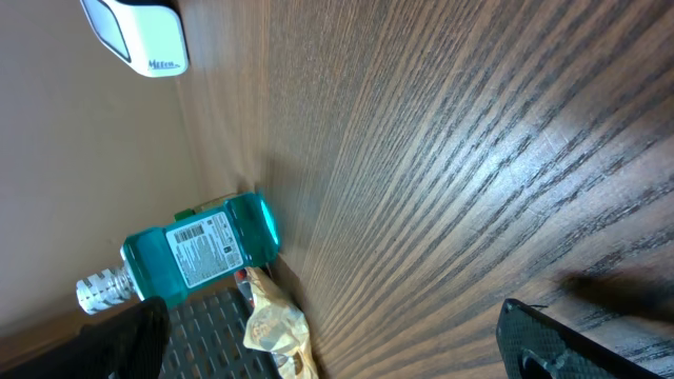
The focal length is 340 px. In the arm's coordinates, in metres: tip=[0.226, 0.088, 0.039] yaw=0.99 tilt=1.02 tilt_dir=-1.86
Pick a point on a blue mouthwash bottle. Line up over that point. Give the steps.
Blue mouthwash bottle: at (179, 256)
Where the gripper would land: (463, 239)
Gap right in the picture ≈ -0.204 m
Gap up in the picture ≈ -0.157 m
Picture right, in the arm's axes = (cos(yaw), sin(yaw)) = (cos(0.99), sin(0.99)) = (0.549, 0.836)
Picture up, in the arm's axes = (-sin(yaw), cos(yaw)) = (-0.836, 0.549)
Move = gap right · picture right + gap up · picture up = -0.204 · (0.549, 0.836) + (-0.157) · (-0.836, 0.549) = (0.019, -0.257) m
Goal = tip + move = (0.226, 0.088) + (0.019, -0.257) = (0.245, -0.169) m
Distance to move = √(0.019² + (-0.257)²) = 0.258 m
Lined up already (within 0.02 m)? 0.258 ≥ 0.02, so no
